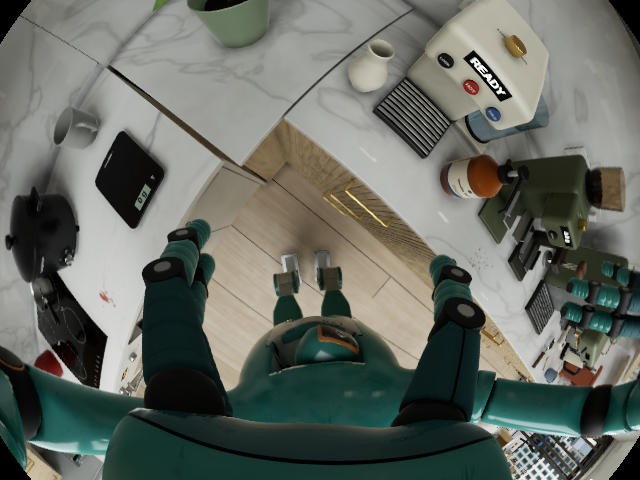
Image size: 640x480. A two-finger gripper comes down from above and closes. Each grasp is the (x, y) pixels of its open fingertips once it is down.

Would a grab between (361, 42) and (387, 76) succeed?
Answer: Yes

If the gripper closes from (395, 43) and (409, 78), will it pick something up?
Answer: No

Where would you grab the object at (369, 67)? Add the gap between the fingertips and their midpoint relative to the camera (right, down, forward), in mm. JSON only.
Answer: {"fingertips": [[358, 52], [391, 69]], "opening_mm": 70, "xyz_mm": [101, -329, 315]}

